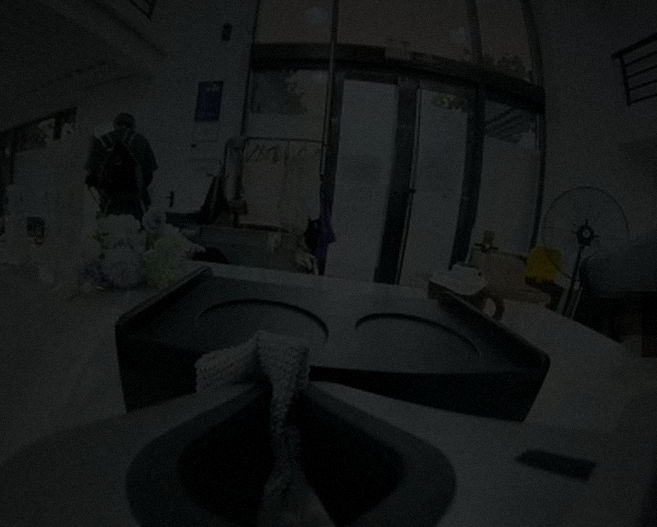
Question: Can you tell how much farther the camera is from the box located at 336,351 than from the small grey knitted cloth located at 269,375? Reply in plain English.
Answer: By about 5 centimetres.

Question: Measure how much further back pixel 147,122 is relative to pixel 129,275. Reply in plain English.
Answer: Depth difference is 184 centimetres.

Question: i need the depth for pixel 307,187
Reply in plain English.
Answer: The camera is 223 centimetres from pixel 307,187.

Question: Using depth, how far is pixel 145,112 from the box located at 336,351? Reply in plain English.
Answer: Roughly 329 centimetres in a straight line.

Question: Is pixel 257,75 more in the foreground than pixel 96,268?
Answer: No.

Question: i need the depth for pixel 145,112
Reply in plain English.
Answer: Close to 211 centimetres.

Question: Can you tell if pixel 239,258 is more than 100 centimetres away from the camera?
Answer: Yes.

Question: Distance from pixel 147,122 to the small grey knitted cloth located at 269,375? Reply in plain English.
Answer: 322 centimetres or so.

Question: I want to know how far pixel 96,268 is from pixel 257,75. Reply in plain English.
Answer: About 299 centimetres.

